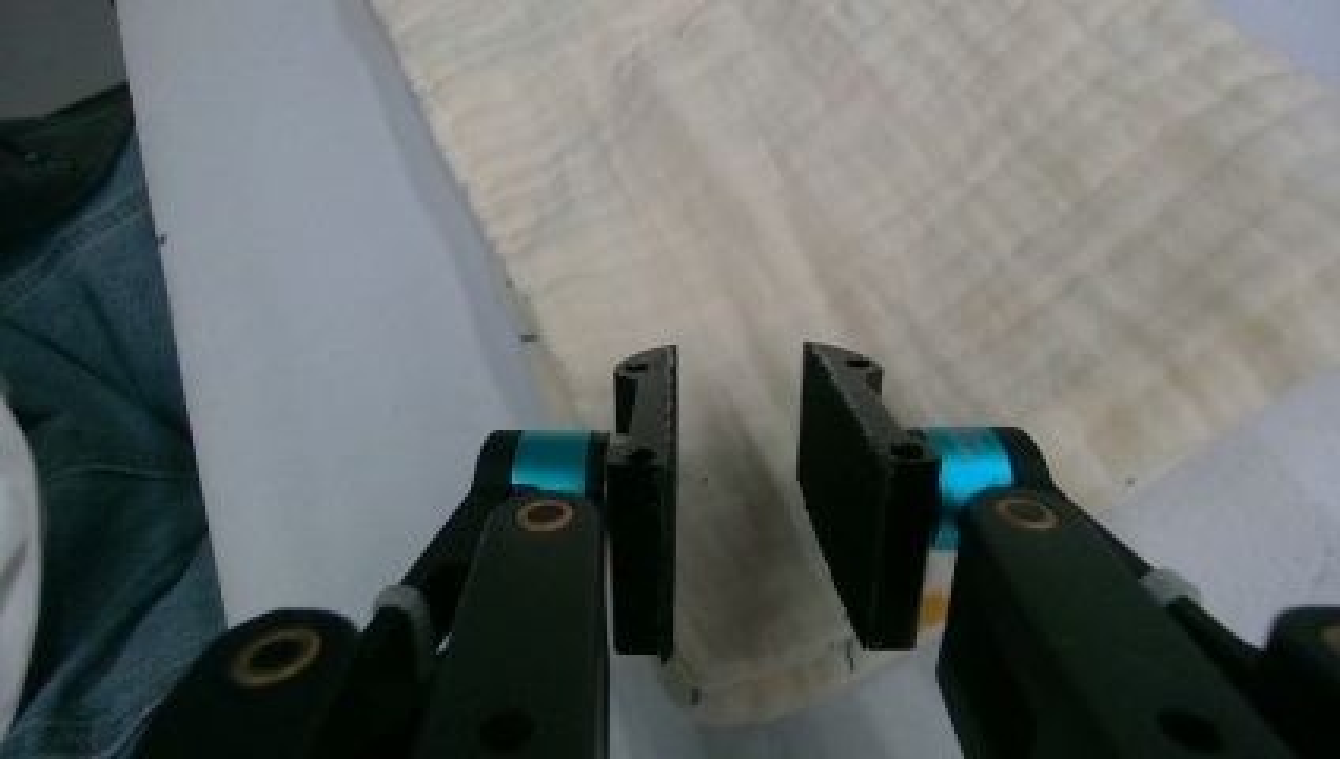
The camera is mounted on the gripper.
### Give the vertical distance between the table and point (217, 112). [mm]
approx. 0 mm

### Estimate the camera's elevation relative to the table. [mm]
approx. 115 mm

